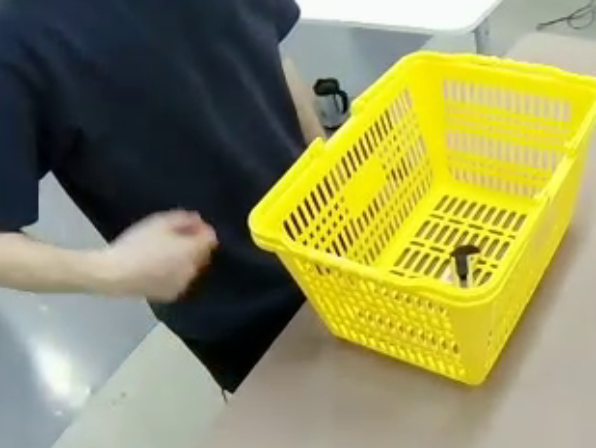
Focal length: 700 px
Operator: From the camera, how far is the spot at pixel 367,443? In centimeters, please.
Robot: Roughly 67.5 centimeters.
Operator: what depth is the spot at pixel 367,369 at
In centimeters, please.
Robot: Roughly 74.1 centimeters.
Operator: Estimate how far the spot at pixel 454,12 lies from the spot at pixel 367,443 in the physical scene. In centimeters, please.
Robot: Roughly 95.0 centimeters.
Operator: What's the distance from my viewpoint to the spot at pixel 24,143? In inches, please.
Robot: Roughly 26.9 inches.
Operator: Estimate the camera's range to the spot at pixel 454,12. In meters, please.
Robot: Roughly 1.332 meters.
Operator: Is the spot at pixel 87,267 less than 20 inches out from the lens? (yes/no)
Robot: No.
